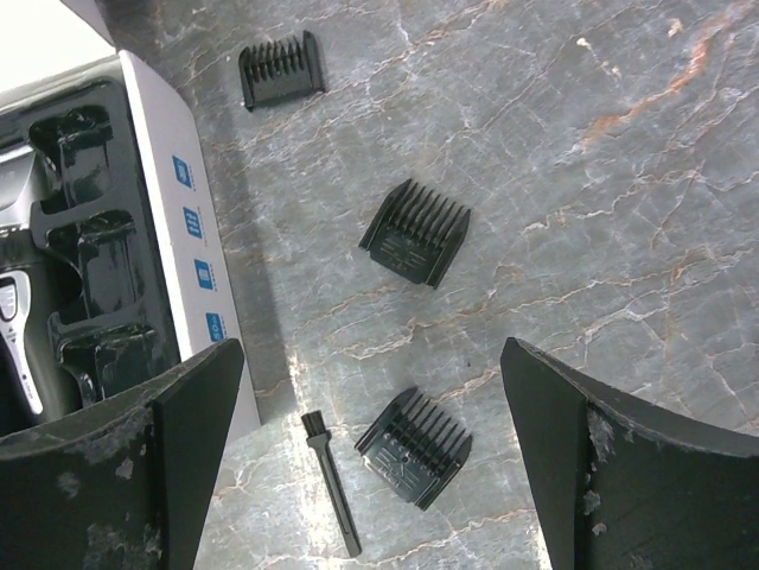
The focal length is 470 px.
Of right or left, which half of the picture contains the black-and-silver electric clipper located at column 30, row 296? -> left
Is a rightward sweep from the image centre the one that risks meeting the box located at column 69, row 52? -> no
